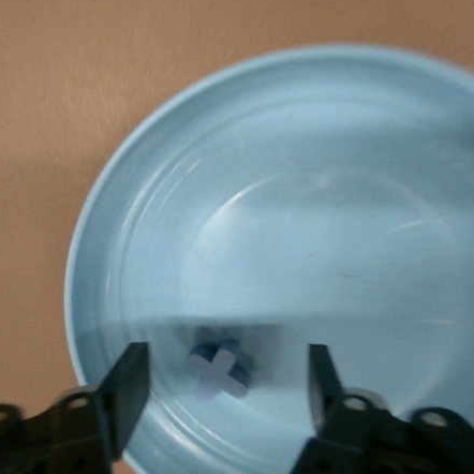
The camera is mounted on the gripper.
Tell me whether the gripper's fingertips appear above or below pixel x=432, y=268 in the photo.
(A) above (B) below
(B)

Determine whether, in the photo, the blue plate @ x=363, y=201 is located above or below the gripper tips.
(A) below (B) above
(B)

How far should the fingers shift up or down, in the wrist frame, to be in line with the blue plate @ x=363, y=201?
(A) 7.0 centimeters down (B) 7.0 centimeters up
(B)

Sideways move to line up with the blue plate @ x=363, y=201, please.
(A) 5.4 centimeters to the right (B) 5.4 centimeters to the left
(A)

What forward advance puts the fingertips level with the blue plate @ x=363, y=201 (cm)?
0.6 centimeters.

